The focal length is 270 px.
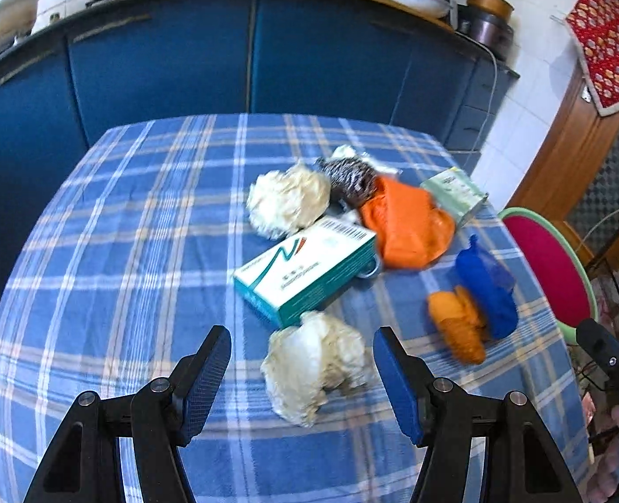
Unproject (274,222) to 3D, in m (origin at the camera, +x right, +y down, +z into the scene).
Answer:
(-0.024, -0.020, 0.184)

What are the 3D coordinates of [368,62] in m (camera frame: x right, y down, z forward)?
(0.157, -0.497, 0.578)

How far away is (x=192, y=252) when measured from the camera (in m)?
0.194

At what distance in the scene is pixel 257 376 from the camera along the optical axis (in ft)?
0.472

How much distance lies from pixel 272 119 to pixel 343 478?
1.352ft

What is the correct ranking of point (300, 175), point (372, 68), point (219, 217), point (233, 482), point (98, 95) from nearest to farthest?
point (233, 482) → point (300, 175) → point (219, 217) → point (98, 95) → point (372, 68)

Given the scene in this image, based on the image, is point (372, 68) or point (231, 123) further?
point (372, 68)

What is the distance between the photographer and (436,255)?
0.203 meters

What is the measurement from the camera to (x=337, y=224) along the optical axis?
0.196 metres

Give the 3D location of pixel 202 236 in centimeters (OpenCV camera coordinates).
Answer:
(-8.6, -1.2, 20.5)

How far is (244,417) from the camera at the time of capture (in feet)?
0.413

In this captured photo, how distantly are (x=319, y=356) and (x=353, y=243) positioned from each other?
0.083m

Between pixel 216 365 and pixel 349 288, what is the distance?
4.63 inches

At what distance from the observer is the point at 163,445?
4.6 centimetres

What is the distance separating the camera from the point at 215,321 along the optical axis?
16.2 centimetres

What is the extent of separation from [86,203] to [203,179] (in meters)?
0.139

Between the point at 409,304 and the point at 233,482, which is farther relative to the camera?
the point at 409,304

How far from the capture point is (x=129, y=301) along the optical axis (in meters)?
0.160

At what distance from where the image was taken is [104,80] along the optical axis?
328 mm

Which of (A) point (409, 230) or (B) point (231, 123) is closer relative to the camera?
(A) point (409, 230)

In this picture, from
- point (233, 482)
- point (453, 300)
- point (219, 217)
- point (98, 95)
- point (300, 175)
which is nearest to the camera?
point (233, 482)

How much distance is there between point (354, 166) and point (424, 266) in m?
0.099

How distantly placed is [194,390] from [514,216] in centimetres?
48.1
